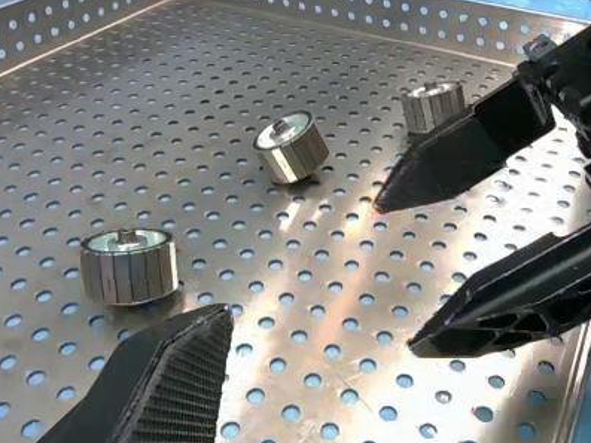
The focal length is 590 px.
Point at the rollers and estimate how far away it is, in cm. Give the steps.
Location: (130, 268)
Edges: (80, 272), (175, 263)
Apparent size = √((175 − 80)² + (272 − 263)²) = 95 px
True size ≈ 3.6 cm
Depth = focal length × true size / apparent size = 590 × 3.6 / 95 = 22.4 cm
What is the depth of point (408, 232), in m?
0.276
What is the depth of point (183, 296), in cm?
24.1
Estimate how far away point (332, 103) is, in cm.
36.5
